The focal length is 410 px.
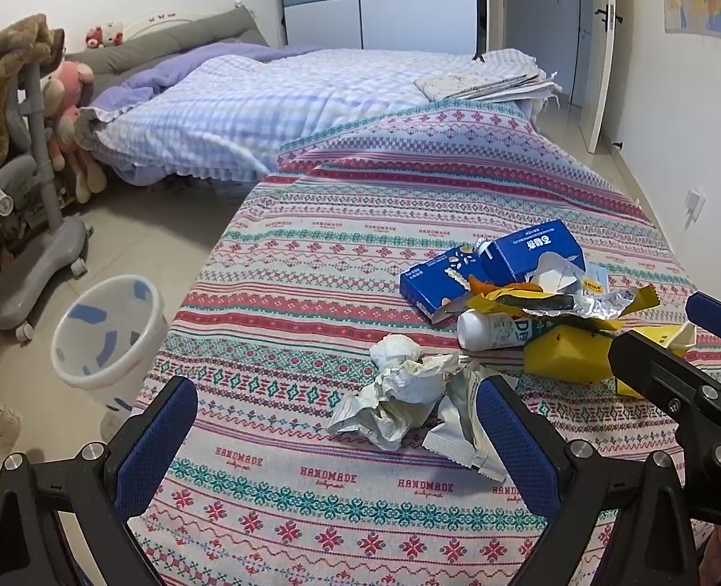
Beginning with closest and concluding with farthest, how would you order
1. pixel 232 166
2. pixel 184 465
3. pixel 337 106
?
pixel 184 465 → pixel 337 106 → pixel 232 166

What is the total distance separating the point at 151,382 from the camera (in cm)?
25.2

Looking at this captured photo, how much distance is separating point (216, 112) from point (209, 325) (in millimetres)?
708

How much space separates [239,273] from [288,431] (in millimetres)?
190

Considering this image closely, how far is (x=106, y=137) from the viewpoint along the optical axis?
99.1cm

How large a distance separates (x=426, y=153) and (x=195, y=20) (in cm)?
191.0

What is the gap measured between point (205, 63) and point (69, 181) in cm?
88.0

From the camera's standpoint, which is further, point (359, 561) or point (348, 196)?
point (348, 196)

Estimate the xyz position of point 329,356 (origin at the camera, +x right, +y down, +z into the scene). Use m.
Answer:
(-0.025, 0.052, 0.273)

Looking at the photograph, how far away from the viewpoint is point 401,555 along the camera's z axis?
16.6 cm

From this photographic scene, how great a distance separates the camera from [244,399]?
24.3 cm

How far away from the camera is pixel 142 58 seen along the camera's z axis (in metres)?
1.12

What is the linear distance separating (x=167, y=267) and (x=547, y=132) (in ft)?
6.69

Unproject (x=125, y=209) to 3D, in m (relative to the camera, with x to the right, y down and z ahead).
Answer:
(-1.019, -0.361, 1.185)

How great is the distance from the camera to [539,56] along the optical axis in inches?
82.50

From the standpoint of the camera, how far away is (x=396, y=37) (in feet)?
6.41

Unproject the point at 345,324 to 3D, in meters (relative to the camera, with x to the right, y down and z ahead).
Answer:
(-0.013, 0.027, 0.297)

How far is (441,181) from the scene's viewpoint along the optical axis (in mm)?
495

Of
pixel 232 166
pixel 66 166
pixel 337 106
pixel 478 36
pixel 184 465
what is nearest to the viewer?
pixel 184 465

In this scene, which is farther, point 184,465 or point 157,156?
point 157,156

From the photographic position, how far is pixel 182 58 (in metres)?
1.10

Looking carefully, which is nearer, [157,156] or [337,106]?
[337,106]

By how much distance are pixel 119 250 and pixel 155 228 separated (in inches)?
6.47
